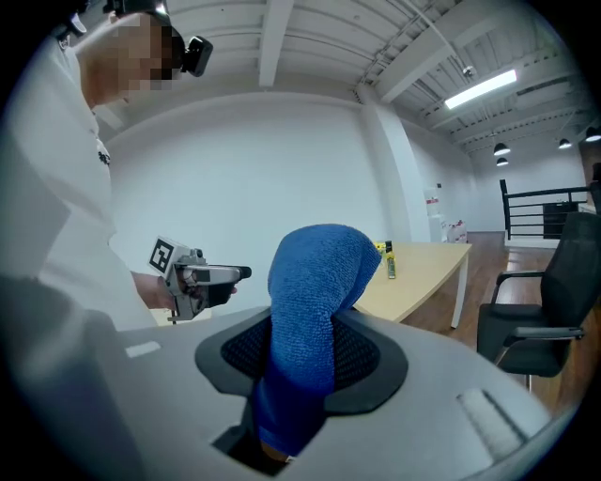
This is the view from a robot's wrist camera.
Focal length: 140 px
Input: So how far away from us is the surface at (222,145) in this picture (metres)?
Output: About 1.075 m from the camera.
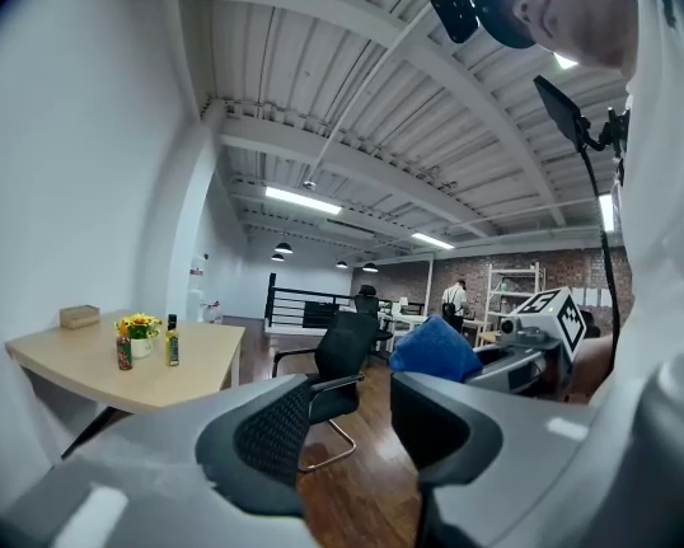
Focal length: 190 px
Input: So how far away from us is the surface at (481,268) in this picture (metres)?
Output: About 3.991 m from the camera.
